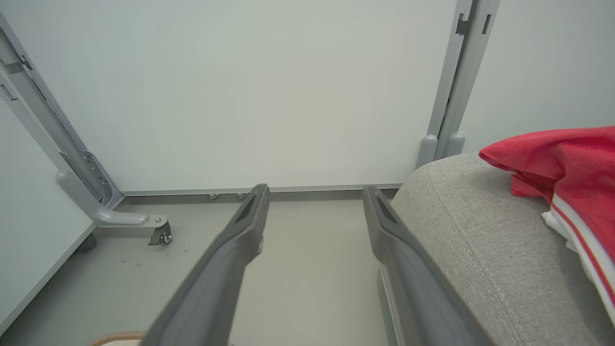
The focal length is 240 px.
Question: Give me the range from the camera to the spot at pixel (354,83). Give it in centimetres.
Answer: 53.3 cm.

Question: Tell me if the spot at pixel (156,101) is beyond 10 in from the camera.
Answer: Yes.

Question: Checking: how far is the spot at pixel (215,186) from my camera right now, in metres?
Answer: 0.734 m.

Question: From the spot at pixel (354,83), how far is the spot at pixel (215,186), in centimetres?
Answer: 50.5 cm.

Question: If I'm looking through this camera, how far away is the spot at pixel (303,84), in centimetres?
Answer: 53.8 cm.

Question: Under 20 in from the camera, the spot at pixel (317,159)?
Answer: No.

